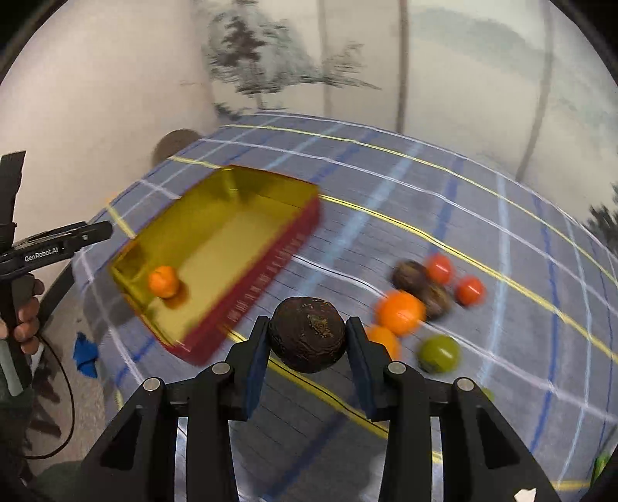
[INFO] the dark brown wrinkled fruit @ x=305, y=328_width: 35mm
